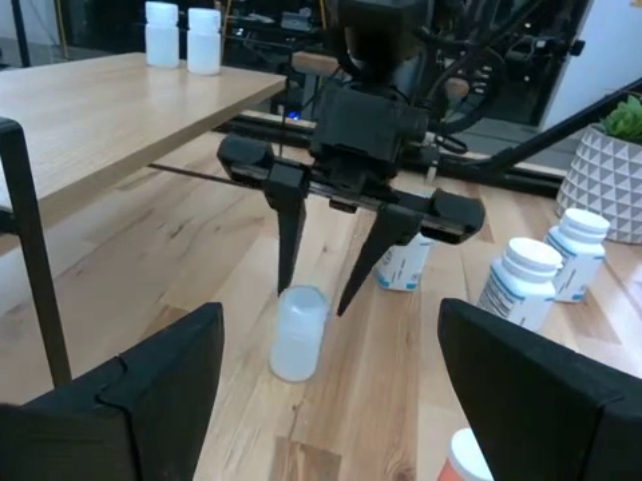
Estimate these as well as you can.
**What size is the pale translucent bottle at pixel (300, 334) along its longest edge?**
2.7 in

